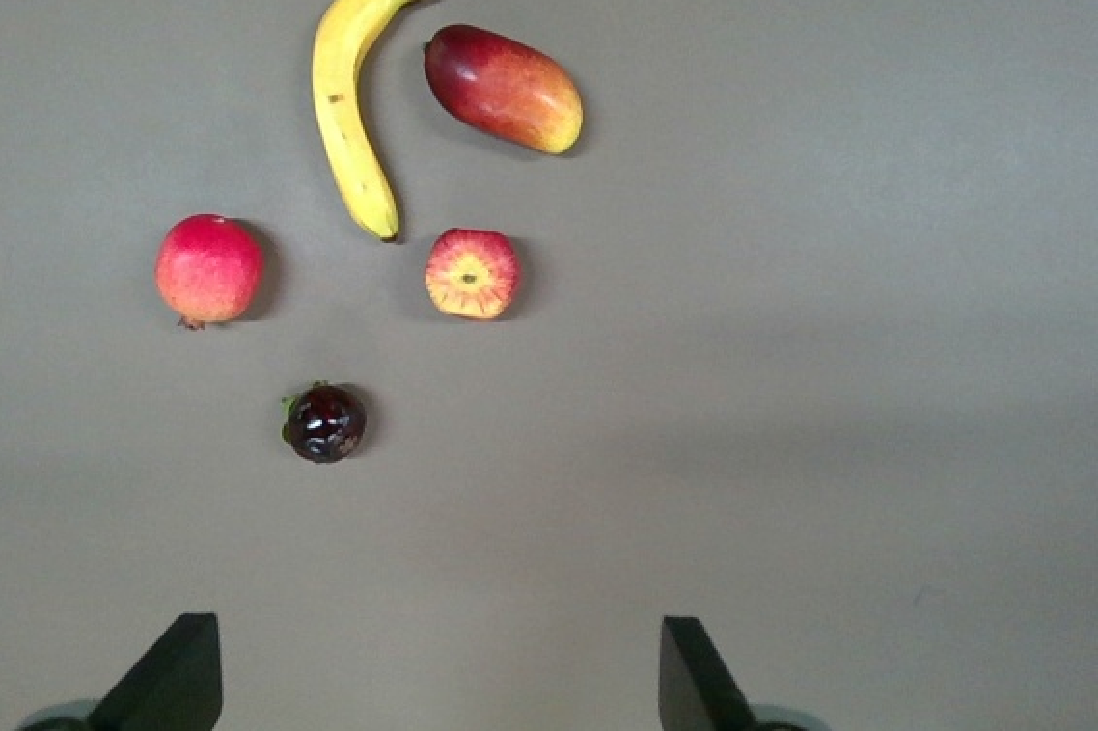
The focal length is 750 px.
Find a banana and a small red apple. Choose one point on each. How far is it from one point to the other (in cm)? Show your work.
Banana: at (357, 16), depth ~ 52.6 cm
Small red apple: at (473, 263), depth ~ 51.9 cm
Offset in the image plane ~ 19.5 cm
Depth offset = 52.6 - 51.9 = 0.7 cm
Straight-line distance = sqrt(offset in the image plane**2 + depth offset**2) = sqrt(19.5**2 + 0.7**2) = 19.5 cm
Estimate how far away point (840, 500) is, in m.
0.597
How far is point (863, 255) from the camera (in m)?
0.565
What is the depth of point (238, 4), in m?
0.558
